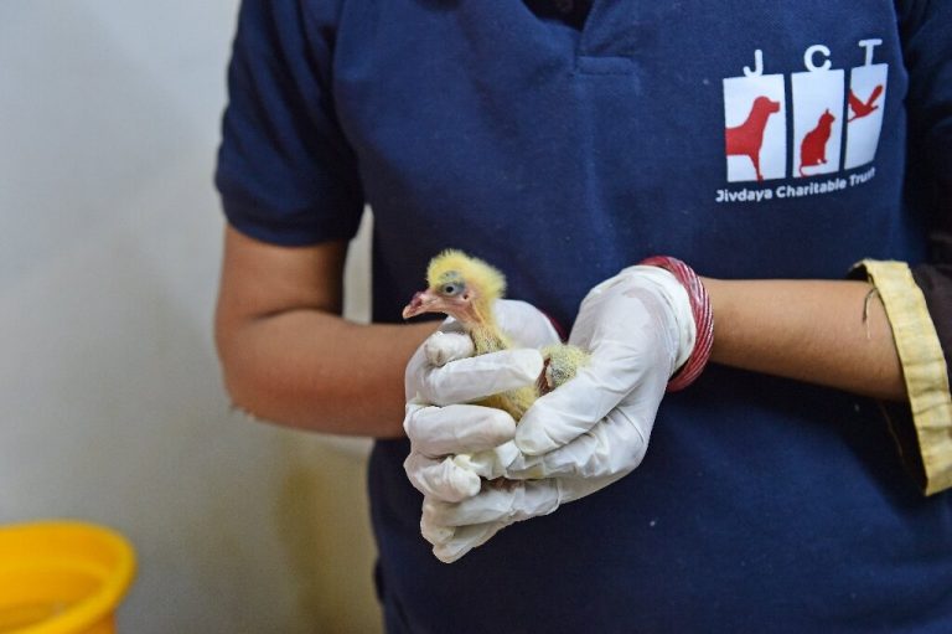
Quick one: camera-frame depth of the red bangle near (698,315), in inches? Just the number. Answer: 31.7
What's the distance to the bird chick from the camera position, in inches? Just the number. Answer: 30.1
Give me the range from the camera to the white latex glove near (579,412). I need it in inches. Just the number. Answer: 28.4
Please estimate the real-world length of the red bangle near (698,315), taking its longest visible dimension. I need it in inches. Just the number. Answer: 2.6
